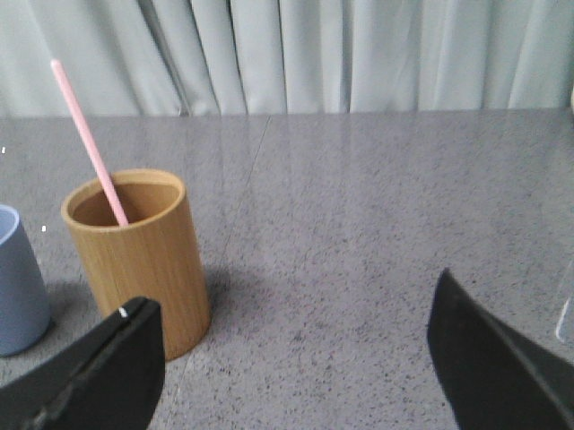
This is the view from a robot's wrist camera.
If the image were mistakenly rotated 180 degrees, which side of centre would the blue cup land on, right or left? Right
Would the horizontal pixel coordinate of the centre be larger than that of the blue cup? Yes
